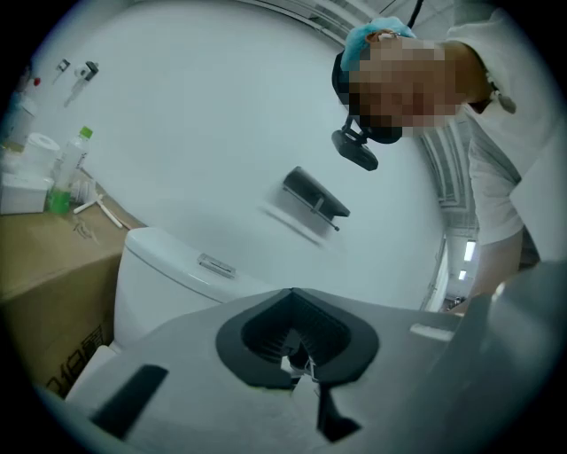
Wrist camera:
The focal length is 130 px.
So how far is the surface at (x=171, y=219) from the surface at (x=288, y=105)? Approximately 67.1 centimeters
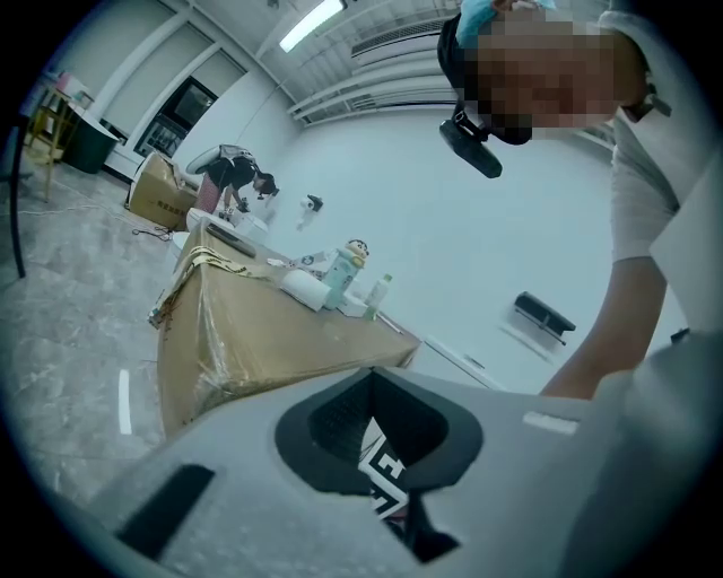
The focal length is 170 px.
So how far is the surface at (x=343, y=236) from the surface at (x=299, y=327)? Approximately 103.5 centimeters
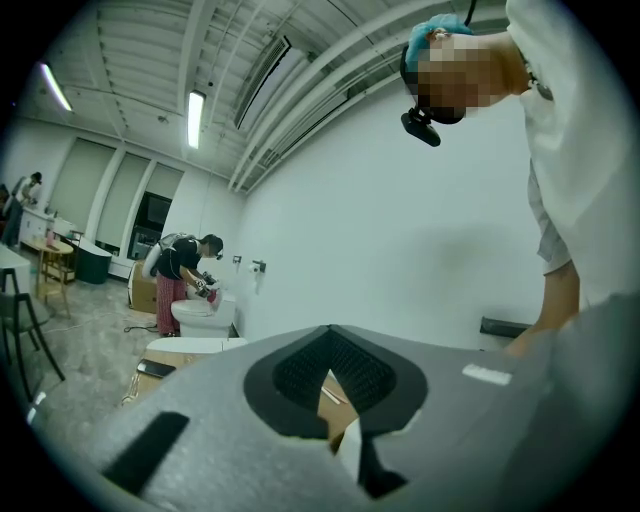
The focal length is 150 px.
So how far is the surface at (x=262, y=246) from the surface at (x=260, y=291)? Approximately 49.9 centimeters
